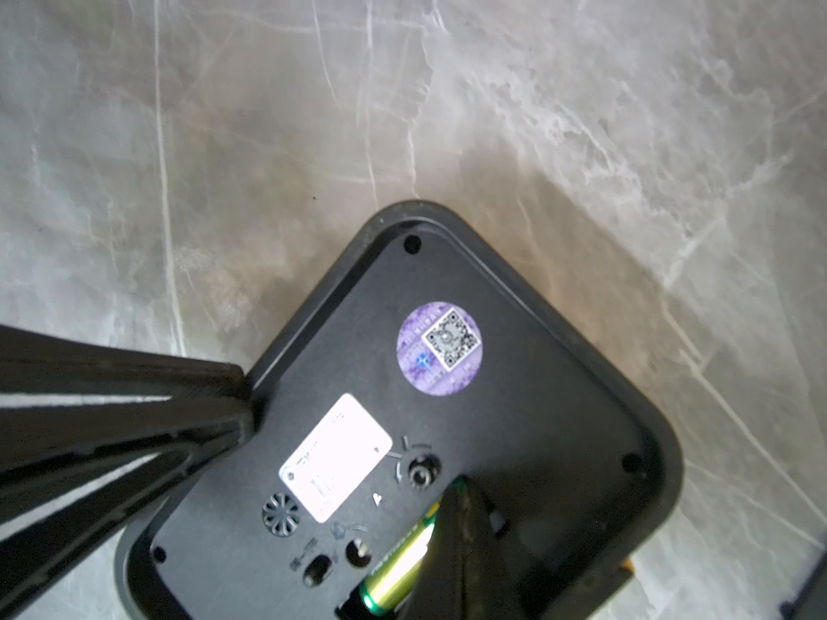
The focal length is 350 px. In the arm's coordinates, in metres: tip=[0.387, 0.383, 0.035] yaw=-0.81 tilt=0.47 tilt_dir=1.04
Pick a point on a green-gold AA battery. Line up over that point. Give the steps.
Green-gold AA battery: pixel (399, 563)
Where the gripper would land: (472, 454)
Offset right in the image ≈ -0.017 m
Offset up in the image ≈ -0.017 m
Image right, in the arm's axes = (cos(yaw), sin(yaw)) = (cos(-0.81), sin(-0.81)) = (0.689, -0.724)
Image up, in the arm's axes = (-sin(yaw), cos(yaw)) = (0.724, 0.689)
Move = offset right × image right + offset up × image up = -0.017 × (0.689, -0.724) + (-0.017) × (0.724, 0.689) = (-0.024, 0.001) m
Goal = tip + move = (0.387, 0.383) + (-0.024, 0.001) = (0.363, 0.384) m
Distance to move = √((-0.024)² + 0.001²) = 0.024 m
Lined up before moving (within 0.02 m)? 0.024 ≥ 0.02, so no
